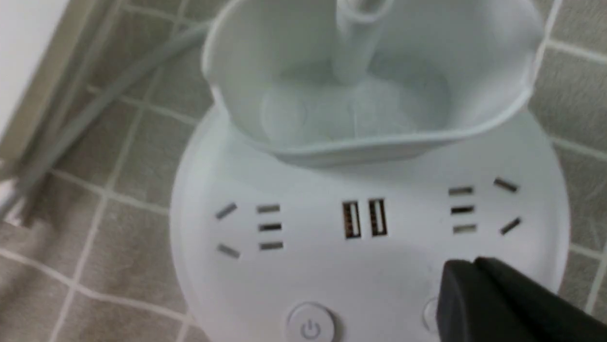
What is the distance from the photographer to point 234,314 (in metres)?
0.140

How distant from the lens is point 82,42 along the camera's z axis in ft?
0.529

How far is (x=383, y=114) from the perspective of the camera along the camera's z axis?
147mm

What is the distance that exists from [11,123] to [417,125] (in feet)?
0.429

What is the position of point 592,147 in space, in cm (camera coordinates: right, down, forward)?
(11.1, -0.9, 16.7)

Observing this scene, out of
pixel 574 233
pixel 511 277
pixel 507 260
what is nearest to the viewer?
pixel 511 277

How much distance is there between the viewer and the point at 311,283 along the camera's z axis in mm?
139

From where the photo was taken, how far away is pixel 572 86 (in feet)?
0.556

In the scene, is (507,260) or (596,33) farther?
(596,33)

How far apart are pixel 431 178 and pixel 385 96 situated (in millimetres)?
31

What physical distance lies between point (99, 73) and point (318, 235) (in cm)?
10.8

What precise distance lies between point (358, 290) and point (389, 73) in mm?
72

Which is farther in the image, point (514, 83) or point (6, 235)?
point (6, 235)

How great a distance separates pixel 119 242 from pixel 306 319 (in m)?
0.080

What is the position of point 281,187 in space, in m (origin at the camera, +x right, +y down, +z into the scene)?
(-0.007, 0.005, 0.141)

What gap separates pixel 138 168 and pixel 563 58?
0.170 metres

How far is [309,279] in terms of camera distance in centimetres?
13.9

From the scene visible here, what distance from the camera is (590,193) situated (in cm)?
16.6

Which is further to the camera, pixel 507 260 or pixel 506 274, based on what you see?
pixel 507 260

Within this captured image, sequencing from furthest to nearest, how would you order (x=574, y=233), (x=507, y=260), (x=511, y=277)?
(x=574, y=233)
(x=507, y=260)
(x=511, y=277)

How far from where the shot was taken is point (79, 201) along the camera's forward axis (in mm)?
171

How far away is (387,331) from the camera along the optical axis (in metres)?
0.137

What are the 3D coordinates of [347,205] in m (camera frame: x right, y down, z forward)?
(0.014, 0.011, 0.140)
